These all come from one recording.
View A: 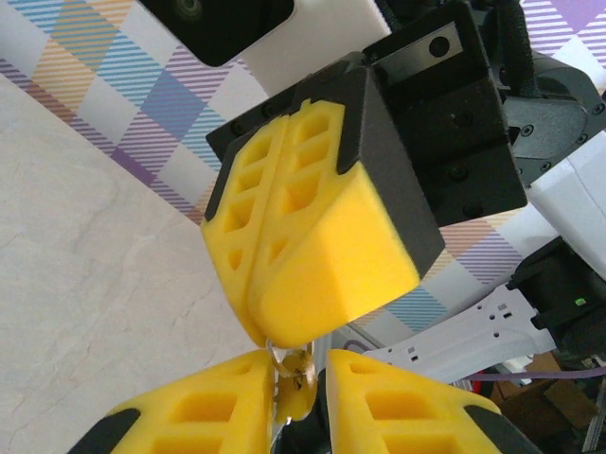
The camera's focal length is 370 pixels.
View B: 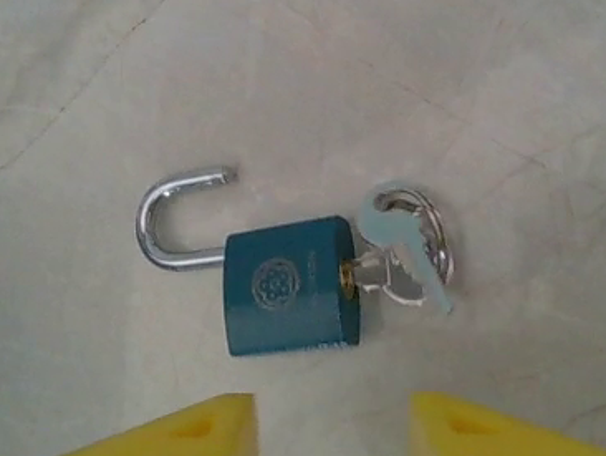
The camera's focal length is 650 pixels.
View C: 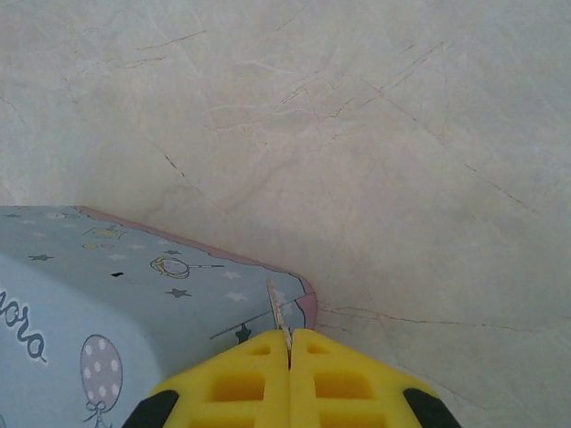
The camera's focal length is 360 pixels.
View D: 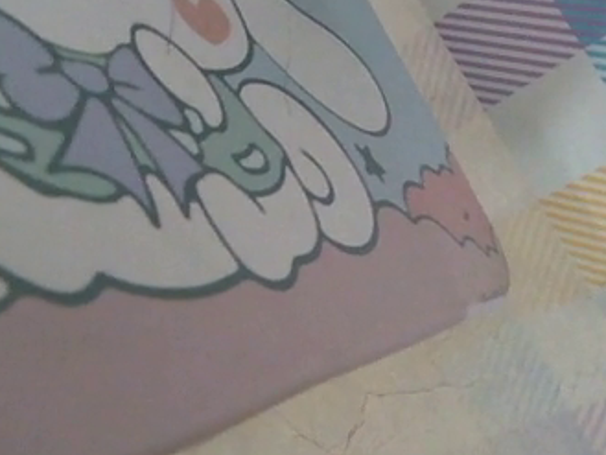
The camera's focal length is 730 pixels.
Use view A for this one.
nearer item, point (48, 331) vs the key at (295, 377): key at (295, 377)
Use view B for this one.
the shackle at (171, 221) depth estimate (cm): 15
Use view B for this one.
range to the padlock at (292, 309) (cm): 12
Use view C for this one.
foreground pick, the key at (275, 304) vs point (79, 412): point (79, 412)
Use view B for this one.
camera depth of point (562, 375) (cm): 11
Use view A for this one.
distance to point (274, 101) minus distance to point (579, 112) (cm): -5
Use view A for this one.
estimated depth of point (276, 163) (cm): 10
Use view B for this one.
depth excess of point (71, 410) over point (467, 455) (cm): 8
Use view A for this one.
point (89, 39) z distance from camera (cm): 60
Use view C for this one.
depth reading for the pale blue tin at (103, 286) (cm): 9
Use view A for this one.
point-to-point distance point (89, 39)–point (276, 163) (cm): 67
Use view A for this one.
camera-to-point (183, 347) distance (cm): 48
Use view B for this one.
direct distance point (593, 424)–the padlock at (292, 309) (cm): 6
